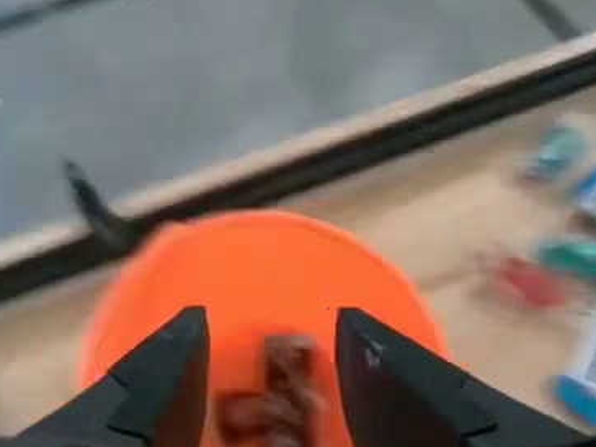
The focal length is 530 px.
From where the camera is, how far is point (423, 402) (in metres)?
0.070

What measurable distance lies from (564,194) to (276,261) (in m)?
0.239

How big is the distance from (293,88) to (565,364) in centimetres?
128.6

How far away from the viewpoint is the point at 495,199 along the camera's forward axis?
0.380 meters

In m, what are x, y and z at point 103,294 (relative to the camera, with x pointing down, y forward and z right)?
(0.046, 0.331, -0.127)

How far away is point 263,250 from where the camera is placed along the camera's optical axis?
0.788 ft

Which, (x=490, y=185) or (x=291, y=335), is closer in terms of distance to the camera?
(x=291, y=335)

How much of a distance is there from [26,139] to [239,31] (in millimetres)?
703

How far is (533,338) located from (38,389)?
304mm

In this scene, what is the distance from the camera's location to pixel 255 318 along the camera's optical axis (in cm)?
28.5

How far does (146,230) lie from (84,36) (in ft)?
4.873

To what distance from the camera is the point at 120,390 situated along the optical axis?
0.216ft

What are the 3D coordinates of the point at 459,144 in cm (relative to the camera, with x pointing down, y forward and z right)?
(-5.6, 39.9, 11.4)

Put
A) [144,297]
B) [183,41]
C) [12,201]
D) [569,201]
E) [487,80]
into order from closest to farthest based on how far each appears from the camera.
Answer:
[144,297] < [569,201] < [487,80] < [12,201] < [183,41]

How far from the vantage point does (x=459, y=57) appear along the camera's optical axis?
1.591m

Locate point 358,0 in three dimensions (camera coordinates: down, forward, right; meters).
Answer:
(-0.683, 1.682, 0.178)

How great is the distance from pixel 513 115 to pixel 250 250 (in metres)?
0.264

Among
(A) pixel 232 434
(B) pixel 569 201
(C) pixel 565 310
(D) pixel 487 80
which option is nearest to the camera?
(A) pixel 232 434

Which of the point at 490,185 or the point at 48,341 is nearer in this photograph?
the point at 48,341

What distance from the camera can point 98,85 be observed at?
1.500 meters

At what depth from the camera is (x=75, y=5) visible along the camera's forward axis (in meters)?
1.645

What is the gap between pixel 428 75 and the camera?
5.103 ft

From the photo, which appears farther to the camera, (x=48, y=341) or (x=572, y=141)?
(x=572, y=141)
